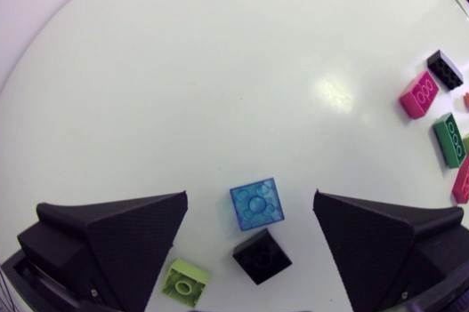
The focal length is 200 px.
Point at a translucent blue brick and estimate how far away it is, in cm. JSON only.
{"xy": [254, 196], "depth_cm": 13.8}
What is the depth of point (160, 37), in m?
0.182
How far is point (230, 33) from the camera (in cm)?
18.2
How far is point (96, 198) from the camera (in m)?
0.153
